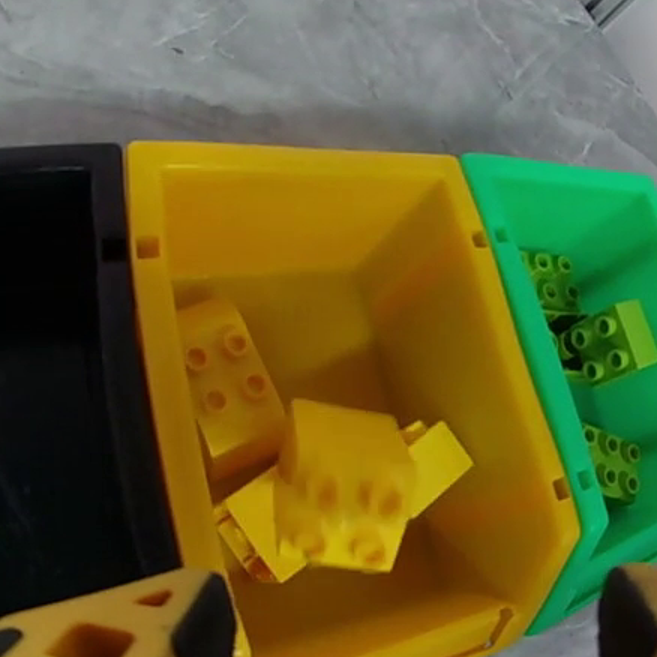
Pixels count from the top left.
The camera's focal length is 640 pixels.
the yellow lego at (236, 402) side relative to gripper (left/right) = Left.
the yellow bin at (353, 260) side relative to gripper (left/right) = Left.
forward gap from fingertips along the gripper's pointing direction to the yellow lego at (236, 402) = 11 cm.
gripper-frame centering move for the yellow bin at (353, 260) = 3 cm left, 3 cm down.
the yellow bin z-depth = 27 cm.
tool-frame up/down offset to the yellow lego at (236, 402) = 5 cm down.
